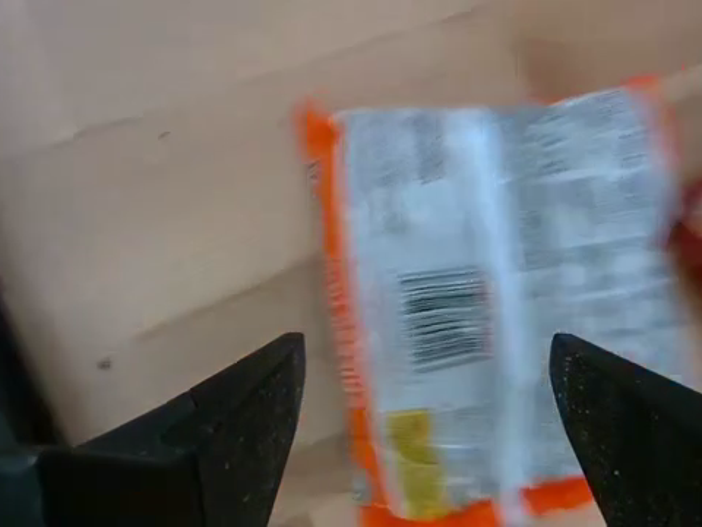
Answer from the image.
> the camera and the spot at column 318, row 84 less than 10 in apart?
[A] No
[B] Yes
B
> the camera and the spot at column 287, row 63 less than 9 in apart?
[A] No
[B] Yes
B
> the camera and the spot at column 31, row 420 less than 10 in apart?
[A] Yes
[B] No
A
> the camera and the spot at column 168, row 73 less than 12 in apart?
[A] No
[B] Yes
B
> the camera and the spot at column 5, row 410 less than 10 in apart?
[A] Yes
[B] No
A
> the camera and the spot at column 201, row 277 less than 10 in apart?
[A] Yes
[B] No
A
